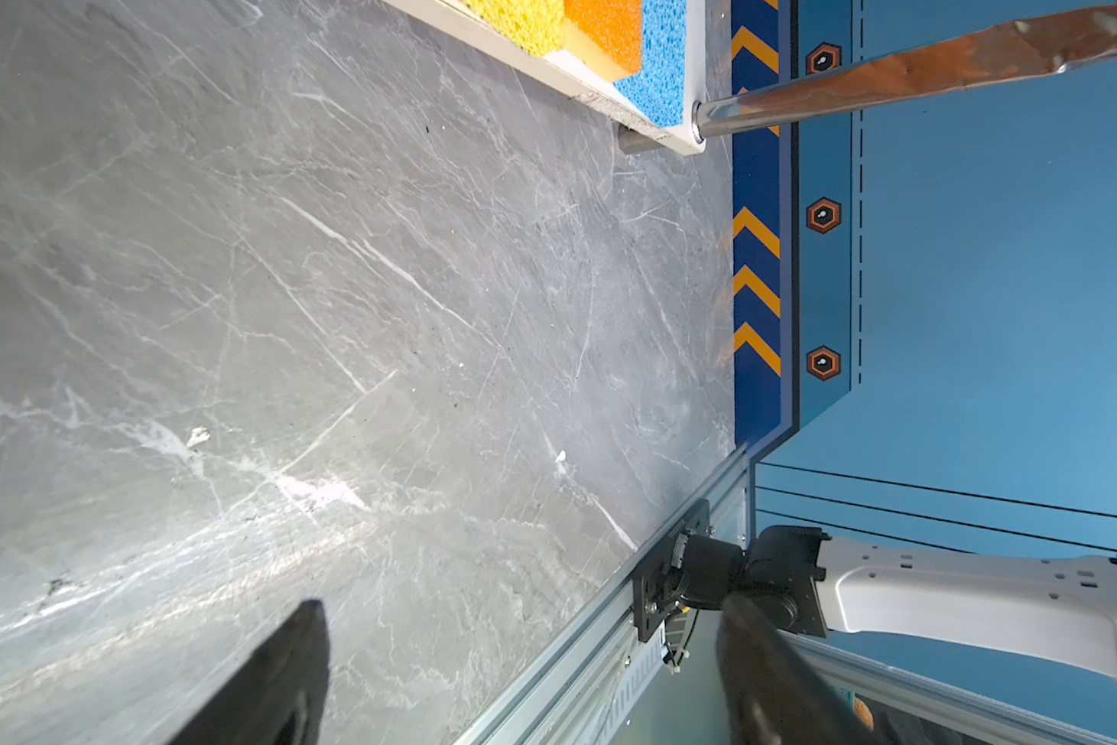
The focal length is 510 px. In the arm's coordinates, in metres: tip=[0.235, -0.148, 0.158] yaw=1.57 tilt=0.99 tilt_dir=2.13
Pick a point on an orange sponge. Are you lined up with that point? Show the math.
Orange sponge: pixel (618, 35)
Going straight down, the gripper lands at: (188, 489)
Offset right in the picture ≈ 0.161 m
Offset up in the picture ≈ 0.192 m
Picture right, in the arm's axes = (cos(yaw), sin(yaw)) = (cos(1.57), sin(1.57)) = (0.001, 1.000)
Picture up, in the arm's axes = (-sin(yaw), cos(yaw)) = (-1.000, 0.001)
Move = offset right * picture right + offset up * picture up = 0.161 * (0.001, 1.000) + 0.192 * (-1.000, 0.001) = (-0.192, 0.161) m
Target = tip + move = (0.235, -0.148) + (-0.192, 0.161) = (0.043, 0.013) m
Length of the move = sqrt((-0.192)^2 + 0.161^2) = 0.251 m
Lined up (within 0.02 m)? 0.251 >= 0.02, so no
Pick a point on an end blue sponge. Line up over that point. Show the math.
End blue sponge: pixel (654, 89)
Going straight down, the gripper lands at: (188, 489)
Offset right in the picture ≈ 0.216 m
Offset up in the picture ≈ 0.187 m
Picture right, in the arm's axes = (cos(yaw), sin(yaw)) = (cos(1.57), sin(1.57)) = (0.001, 1.000)
Picture up, in the arm's axes = (-sin(yaw), cos(yaw)) = (-1.000, 0.001)
Move = offset right * picture right + offset up * picture up = 0.216 * (0.001, 1.000) + 0.187 * (-1.000, 0.001) = (-0.187, 0.216) m
Target = tip + move = (0.235, -0.148) + (-0.187, 0.216) = (0.048, 0.068) m
Length of the move = sqrt((-0.187)^2 + 0.216^2) = 0.286 m
Lined up already (within 0.02 m)? 0.286 >= 0.02, so no
